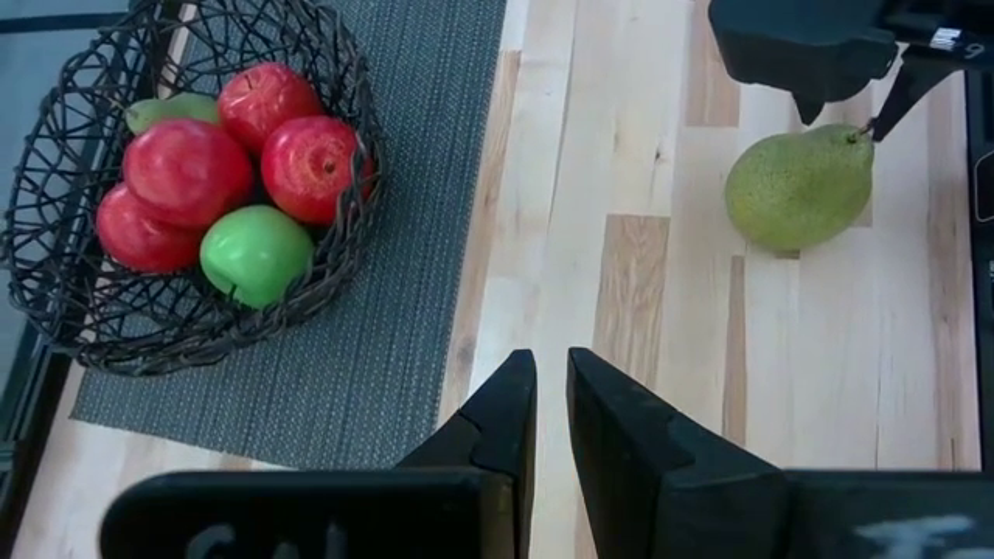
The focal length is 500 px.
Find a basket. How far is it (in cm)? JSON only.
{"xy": [143, 339], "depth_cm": 38.1}
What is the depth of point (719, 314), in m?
0.350
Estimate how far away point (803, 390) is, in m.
0.327
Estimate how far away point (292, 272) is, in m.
0.377
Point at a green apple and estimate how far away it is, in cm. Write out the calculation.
Location: (257, 247)
Endpoints: (221, 290), (288, 216)
Size in pixels = √((288 − 221)² + (290 − 216)²) = 100 px
Actual size ≈ 7.3 cm
Depth = focal length × actual size / size in pixels = 500 × 7.3 / 100 = 36.5 cm
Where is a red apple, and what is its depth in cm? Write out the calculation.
Location: (267, 98)
Endpoints: (226, 128), (303, 78)
Size in pixels = √((303 − 226)² + (128 − 78)²) = 92 px
Actual size ≈ 7.2 cm
Depth = focal length × actual size / size in pixels = 500 × 7.2 / 92 = 39.1 cm
